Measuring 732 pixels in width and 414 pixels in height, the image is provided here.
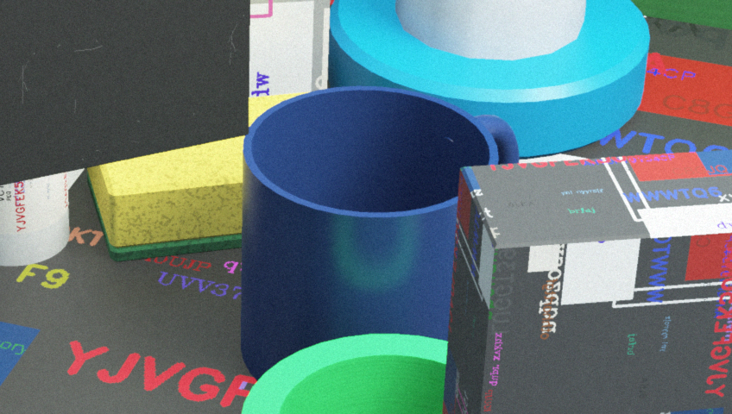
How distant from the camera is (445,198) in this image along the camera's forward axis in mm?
825

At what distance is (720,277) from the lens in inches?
22.54

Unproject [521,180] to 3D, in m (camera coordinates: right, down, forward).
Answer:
(0.041, -0.007, 0.581)

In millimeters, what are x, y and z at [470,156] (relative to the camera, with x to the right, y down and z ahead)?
(38, -19, 804)

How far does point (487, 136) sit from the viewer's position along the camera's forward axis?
0.788 meters

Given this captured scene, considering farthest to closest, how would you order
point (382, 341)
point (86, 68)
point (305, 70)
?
point (305, 70), point (382, 341), point (86, 68)

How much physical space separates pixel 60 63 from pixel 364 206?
19.4cm

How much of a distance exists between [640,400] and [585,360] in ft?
0.074

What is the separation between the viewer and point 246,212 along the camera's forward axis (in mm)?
777

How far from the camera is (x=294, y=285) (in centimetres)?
76.4

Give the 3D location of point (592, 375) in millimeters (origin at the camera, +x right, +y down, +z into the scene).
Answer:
(60, 45, 582)

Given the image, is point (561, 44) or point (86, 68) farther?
point (561, 44)

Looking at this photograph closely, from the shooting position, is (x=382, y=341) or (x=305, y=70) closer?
(x=382, y=341)

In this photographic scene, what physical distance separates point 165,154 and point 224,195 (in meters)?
0.031

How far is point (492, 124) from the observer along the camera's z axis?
821 millimetres

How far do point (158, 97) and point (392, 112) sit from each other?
0.141m

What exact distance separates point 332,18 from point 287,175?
175 millimetres

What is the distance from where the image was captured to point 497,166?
1.925 ft

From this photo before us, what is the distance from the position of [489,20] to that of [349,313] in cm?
21.9

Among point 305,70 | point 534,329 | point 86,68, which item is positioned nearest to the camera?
point 534,329

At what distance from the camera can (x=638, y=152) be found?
0.953m

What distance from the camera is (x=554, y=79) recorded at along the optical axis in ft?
3.062
